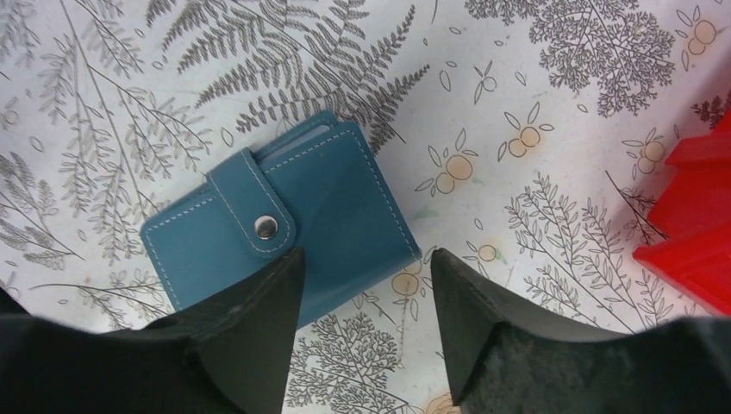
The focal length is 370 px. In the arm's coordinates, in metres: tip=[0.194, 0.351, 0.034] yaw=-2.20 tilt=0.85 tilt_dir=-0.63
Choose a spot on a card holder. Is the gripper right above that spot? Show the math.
Card holder: pixel (336, 199)
Spot straight below the gripper: (367, 255)
Offset right in the picture ≈ -0.013 m
Offset up in the picture ≈ 0.023 m
Picture right, in the arm's axes = (cos(yaw), sin(yaw)) = (cos(-2.20), sin(-2.20)) = (-0.589, -0.808)
Picture up, in the arm's axes = (-sin(yaw), cos(yaw)) = (0.808, -0.589)
Move = offset right * picture right + offset up * picture up = -0.013 * (-0.589, -0.808) + 0.023 * (0.808, -0.589) = (0.026, -0.003) m
Goal = tip + move = (0.194, 0.351) + (0.026, -0.003) = (0.220, 0.348) m
Length of the move = sqrt(0.026^2 + (-0.003)^2) = 0.026 m
Lined up (within 0.02 m)? 0.026 >= 0.02, so no
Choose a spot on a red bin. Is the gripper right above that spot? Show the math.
Red bin: pixel (689, 250)
Spot straight below the gripper: (367, 255)
Offset right in the picture ≈ 0.120 m
Offset up in the picture ≈ 0.003 m
Picture right, in the arm's axes = (cos(yaw), sin(yaw)) = (cos(-2.20), sin(-2.20)) = (-0.589, -0.808)
Picture up, in the arm's axes = (-sin(yaw), cos(yaw)) = (0.808, -0.589)
Move = offset right * picture right + offset up * picture up = 0.120 * (-0.589, -0.808) + 0.003 * (0.808, -0.589) = (-0.068, -0.099) m
Goal = tip + move = (0.194, 0.351) + (-0.068, -0.099) = (0.126, 0.252) m
Length of the move = sqrt((-0.068)^2 + (-0.099)^2) = 0.120 m
Lined up (within 0.02 m)? 0.120 >= 0.02, so no
